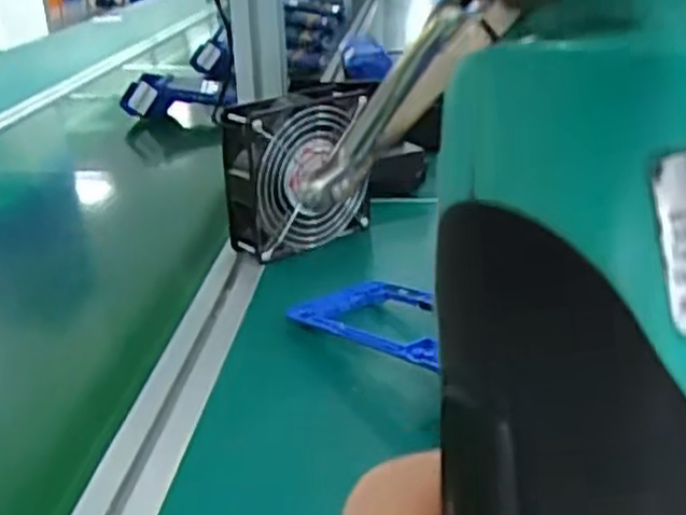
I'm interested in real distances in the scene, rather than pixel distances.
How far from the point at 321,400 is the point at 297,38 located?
106.8 centimetres

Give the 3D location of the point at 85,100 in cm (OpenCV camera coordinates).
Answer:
(-40.6, -24.7, 131.1)

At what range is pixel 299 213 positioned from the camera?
65.0 centimetres

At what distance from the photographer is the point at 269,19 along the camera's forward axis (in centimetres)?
74.6

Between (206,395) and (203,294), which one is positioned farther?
(203,294)

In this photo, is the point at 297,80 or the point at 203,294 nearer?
the point at 203,294

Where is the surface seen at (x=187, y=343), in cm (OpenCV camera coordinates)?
(-10.9, 6.0, 58.2)

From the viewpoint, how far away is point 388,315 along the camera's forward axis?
0.566 m

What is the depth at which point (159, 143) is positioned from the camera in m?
1.065

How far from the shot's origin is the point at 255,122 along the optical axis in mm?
589

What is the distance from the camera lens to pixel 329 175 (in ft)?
2.107

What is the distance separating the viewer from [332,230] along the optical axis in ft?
2.203

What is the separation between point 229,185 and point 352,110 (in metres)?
0.112

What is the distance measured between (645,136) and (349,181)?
58.7 cm

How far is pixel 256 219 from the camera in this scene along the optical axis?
628 mm

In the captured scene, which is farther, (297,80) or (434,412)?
(297,80)

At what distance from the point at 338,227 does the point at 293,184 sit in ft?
0.199

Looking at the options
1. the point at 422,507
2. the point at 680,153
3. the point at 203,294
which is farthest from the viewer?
the point at 203,294

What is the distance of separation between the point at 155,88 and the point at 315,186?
1.553 ft

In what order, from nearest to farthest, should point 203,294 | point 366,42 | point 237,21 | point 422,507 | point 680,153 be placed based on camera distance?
point 680,153, point 422,507, point 203,294, point 237,21, point 366,42

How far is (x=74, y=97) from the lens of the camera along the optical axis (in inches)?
50.84

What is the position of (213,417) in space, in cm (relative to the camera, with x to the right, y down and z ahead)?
(-7.8, 9.6, 49.6)

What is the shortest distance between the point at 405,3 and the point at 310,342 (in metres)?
1.722
